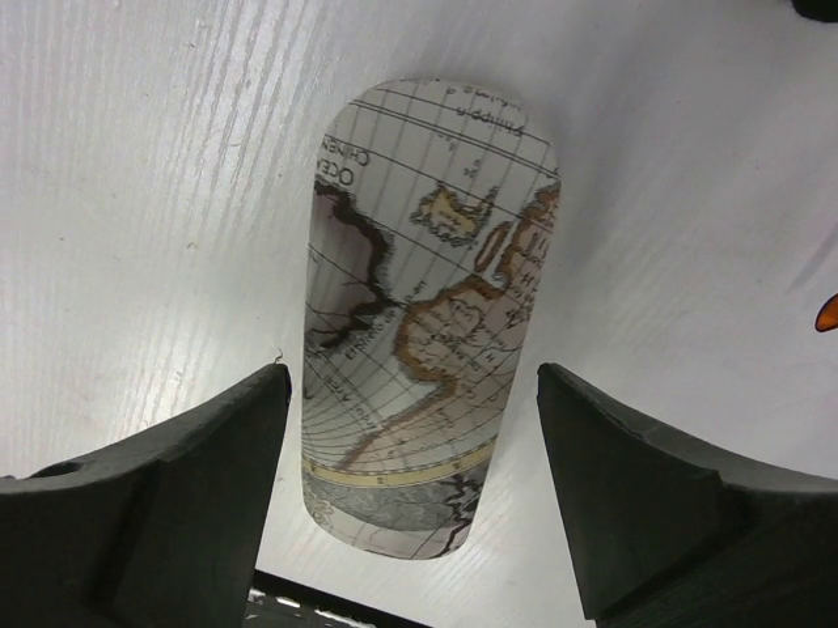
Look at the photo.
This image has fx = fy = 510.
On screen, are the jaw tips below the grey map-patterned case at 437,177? Yep
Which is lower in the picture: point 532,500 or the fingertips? Point 532,500
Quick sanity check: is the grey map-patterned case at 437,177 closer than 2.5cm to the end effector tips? Nope
